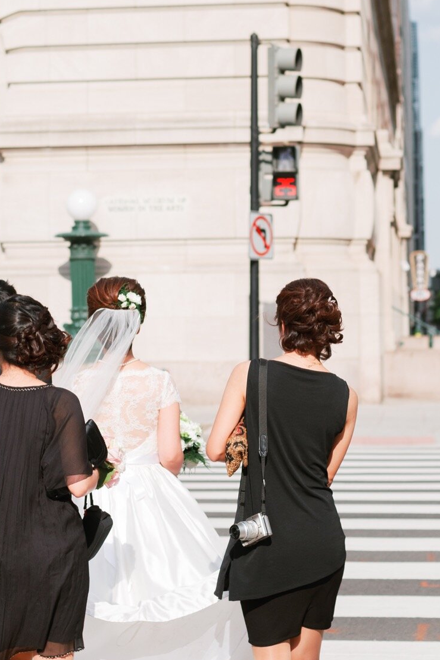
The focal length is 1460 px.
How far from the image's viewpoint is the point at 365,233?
77.1 ft

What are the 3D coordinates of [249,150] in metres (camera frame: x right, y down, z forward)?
(0.45, -2.73, 22.24)

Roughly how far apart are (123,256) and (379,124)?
2337cm

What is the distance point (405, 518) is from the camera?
40.2 feet

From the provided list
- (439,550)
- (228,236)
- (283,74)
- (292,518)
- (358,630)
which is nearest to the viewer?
(292,518)

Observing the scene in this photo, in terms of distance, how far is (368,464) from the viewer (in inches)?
652

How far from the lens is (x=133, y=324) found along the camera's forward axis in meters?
5.81

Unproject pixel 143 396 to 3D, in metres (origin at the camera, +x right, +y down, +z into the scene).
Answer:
(-0.30, 0.26, 5.84)

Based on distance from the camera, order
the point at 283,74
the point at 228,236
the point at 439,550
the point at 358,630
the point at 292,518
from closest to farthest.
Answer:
the point at 292,518 < the point at 358,630 < the point at 439,550 < the point at 283,74 < the point at 228,236

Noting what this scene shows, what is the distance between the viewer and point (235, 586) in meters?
5.09

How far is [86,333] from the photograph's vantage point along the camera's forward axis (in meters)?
5.74

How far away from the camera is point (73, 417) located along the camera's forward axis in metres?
4.94

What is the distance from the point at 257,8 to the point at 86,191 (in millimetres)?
3898

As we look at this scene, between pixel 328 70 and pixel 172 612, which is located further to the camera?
pixel 328 70

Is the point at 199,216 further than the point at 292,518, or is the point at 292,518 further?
the point at 199,216

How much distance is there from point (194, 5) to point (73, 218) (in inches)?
151

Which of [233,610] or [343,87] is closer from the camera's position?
[233,610]

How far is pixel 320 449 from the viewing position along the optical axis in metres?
5.10

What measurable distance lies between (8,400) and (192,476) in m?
10.8

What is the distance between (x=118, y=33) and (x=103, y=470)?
714 inches

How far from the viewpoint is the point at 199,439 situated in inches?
248

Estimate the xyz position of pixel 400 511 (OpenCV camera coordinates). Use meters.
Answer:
(1.53, 1.53, 12.67)

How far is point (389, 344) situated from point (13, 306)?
22.8 m
